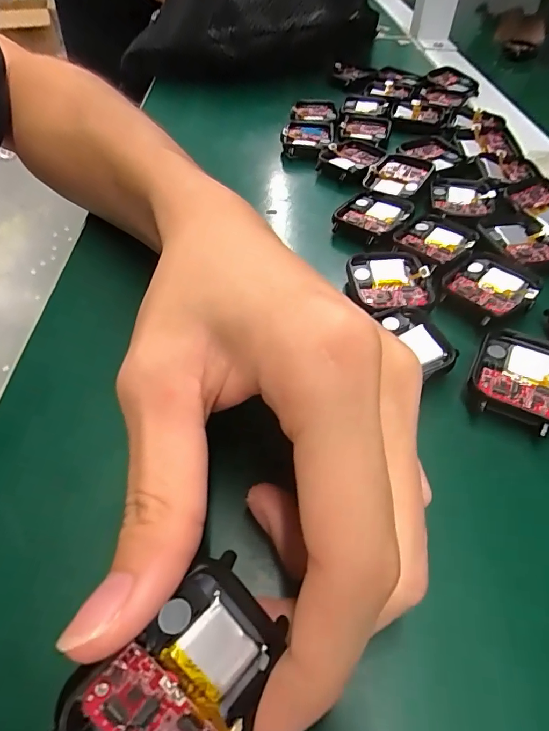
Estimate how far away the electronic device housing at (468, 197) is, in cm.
26.0
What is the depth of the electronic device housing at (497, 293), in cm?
20.5
